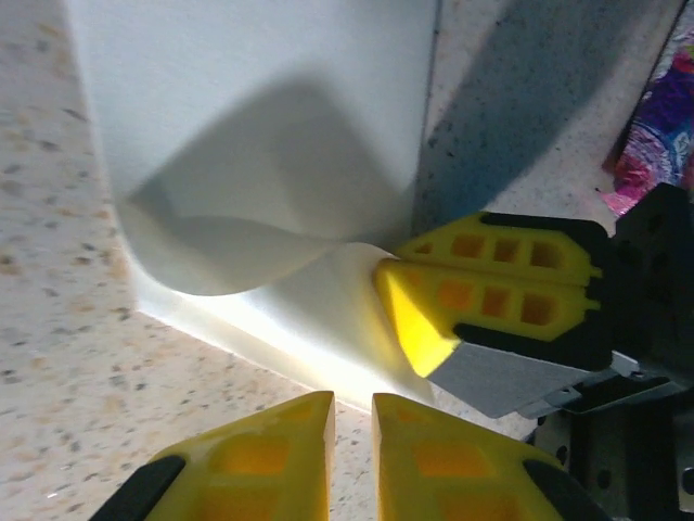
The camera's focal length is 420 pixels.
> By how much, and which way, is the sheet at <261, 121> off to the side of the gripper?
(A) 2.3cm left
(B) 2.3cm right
A
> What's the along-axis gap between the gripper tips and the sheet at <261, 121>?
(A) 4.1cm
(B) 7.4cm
A
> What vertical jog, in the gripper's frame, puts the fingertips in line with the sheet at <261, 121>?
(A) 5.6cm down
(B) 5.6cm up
B
